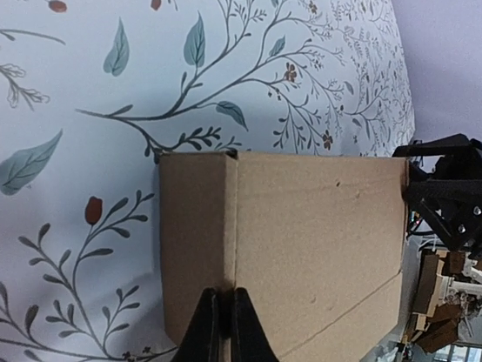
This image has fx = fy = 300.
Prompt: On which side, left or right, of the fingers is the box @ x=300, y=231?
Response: right

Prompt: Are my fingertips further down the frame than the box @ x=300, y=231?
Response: yes

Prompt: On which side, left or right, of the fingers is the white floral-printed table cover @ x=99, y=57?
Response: left

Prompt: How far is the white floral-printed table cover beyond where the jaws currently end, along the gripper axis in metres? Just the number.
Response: 0.056

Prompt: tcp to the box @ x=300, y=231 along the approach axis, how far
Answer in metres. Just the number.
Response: 0.028

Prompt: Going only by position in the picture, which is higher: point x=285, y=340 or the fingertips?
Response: the fingertips

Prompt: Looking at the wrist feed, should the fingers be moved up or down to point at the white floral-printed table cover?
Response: up

